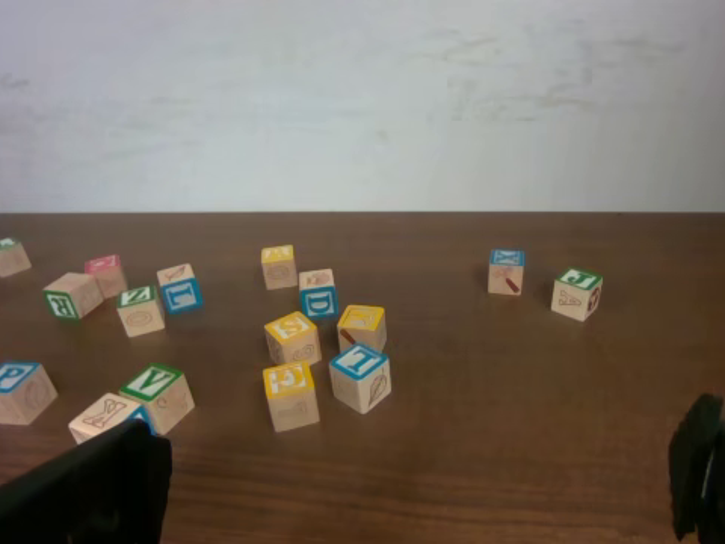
### Range to pixel [95, 370] in inches? Round it.
16 inches

### Range to pixel [562, 52] in inches? Round it.
20 inches

### Range to pixel [236, 517] in inches? Round it.
11 inches

